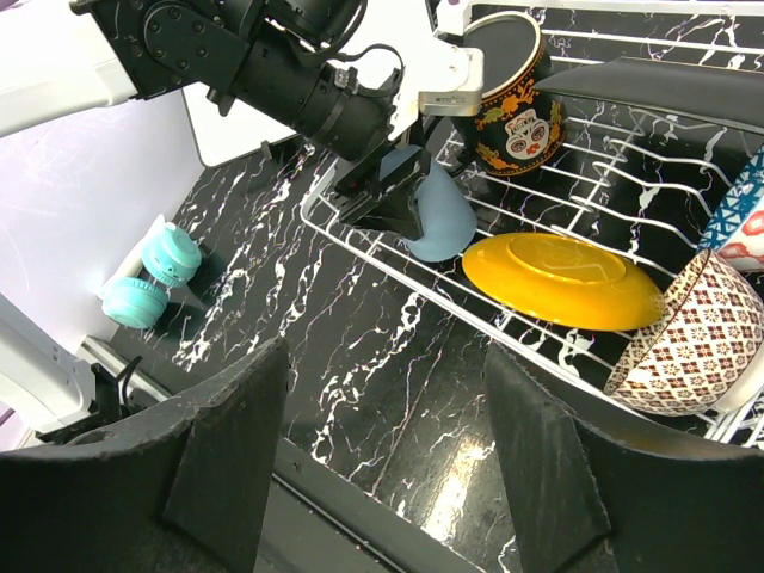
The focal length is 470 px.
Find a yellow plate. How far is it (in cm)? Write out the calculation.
Position in the image: (555, 279)
Edges: (465, 256), (663, 305)
Span in the image = sqrt((663 - 465)^2 + (305 - 256)^2) = 204 px
Actual span ≈ 14.3 cm
Depth = focal length * actual span / span in the image = 470 * 14.3 / 204 = 32.9 cm
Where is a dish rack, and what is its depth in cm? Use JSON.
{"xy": [611, 137], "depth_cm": 47.4}
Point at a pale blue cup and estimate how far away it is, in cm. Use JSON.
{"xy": [449, 221], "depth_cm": 44.3}
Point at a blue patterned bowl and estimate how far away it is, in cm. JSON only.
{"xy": [738, 205], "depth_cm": 35.9}
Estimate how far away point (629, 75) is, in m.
0.31
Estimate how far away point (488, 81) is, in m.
0.40
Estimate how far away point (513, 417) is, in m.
0.11
